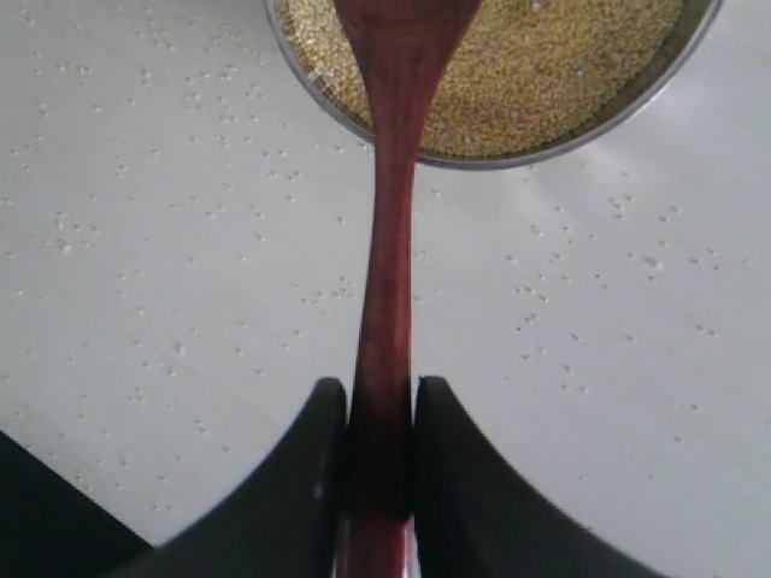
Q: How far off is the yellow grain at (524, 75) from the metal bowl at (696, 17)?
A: 2.0 inches
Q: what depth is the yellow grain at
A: 7.6 inches
